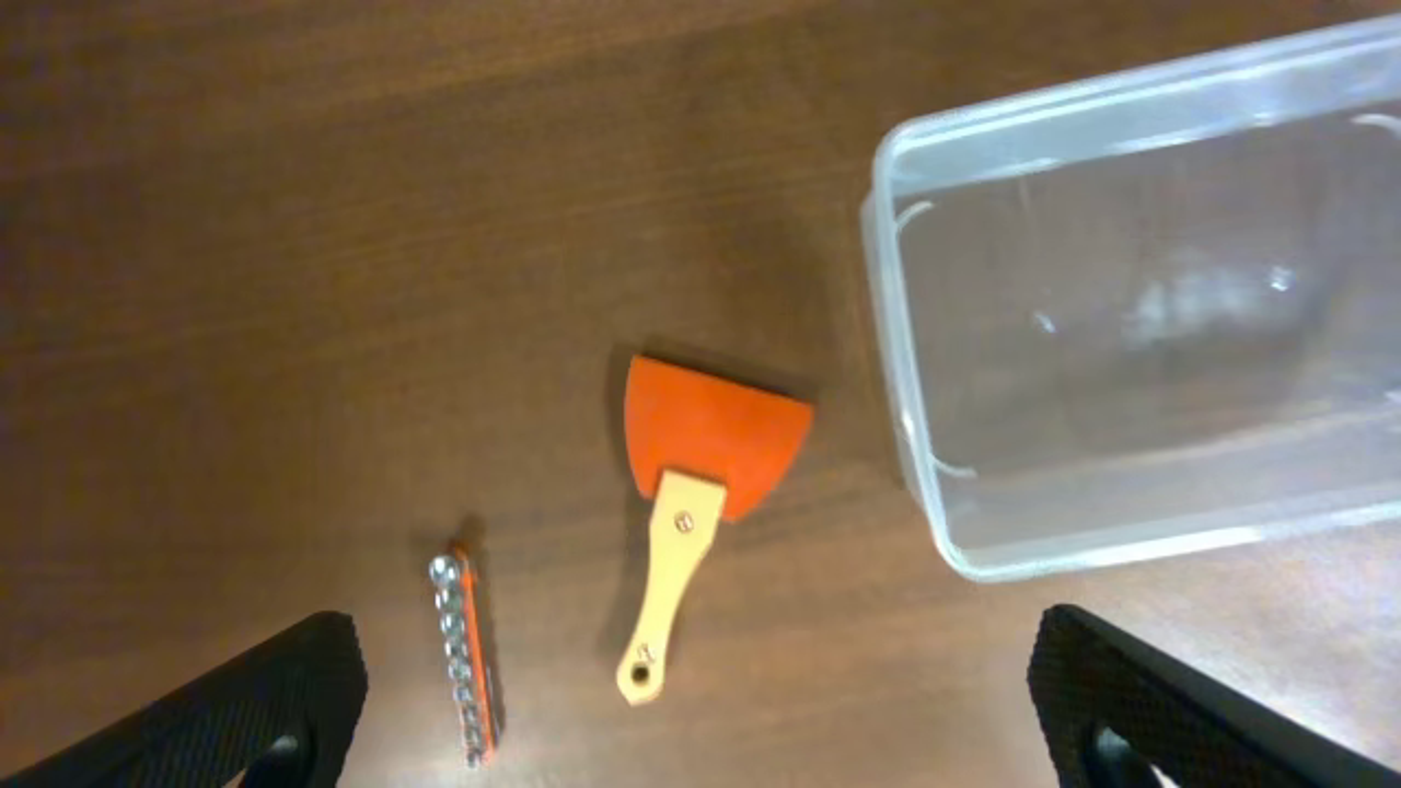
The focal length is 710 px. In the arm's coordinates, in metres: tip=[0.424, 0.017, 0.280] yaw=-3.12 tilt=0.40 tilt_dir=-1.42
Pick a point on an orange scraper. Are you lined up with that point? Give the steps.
Orange scraper: pixel (716, 434)
Where the gripper would land: (731, 431)
Error right in the image ≈ -0.007 m
Error up in the image ≈ -0.002 m
Image right, in the arm's axes = (cos(yaw), sin(yaw)) = (cos(-3.12), sin(-3.12)) = (-1.000, -0.022)
Image up, in the arm's axes = (-sin(yaw), cos(yaw)) = (0.022, -1.000)
Move = error right × image right + error up × image up = -0.007 × (-1.000, -0.022) + (-0.002) × (0.022, -1.000) = (0.007, 0.002) m
New position = tip + move = (0.424, 0.017) + (0.007, 0.002) = (0.431, 0.019) m
Distance to move = √(0.007² + 0.002²) = 0.007 m
Lined up (within 0.02 m)? 0.007 < 0.02, so yes
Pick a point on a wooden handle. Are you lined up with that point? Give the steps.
Wooden handle: pixel (688, 504)
Where the gripper would land: (731, 431)
Error right in the image ≈ -0.022 m
Error up in the image ≈ -0.039 m
Image right, in the arm's axes = (cos(yaw), sin(yaw)) = (cos(-3.12), sin(-3.12)) = (-1.000, -0.022)
Image up, in the arm's axes = (-sin(yaw), cos(yaw)) = (0.022, -1.000)
Move = error right × image right + error up × image up = -0.022 × (-1.000, -0.022) + (-0.039) × (0.022, -1.000) = (0.021, 0.039) m
New position = tip + move = (0.424, 0.017) + (0.021, 0.039) = (0.445, 0.056) m
Distance to move = √(0.021² + 0.039²) = 0.044 m
Lined up (within 0.02 m)? 0.044 ≥ 0.02, so no
